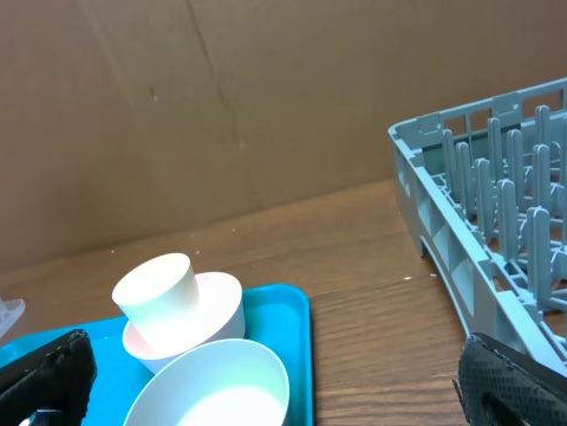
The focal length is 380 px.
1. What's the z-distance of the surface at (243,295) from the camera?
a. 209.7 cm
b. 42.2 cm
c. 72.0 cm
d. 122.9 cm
b
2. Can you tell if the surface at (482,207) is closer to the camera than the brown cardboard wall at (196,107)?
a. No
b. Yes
b
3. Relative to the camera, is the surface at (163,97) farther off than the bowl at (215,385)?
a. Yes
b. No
a
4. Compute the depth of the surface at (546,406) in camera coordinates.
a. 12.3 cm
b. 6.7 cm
b
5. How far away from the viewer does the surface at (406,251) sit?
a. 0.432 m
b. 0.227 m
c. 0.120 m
a
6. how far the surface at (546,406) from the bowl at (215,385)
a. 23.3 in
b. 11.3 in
b
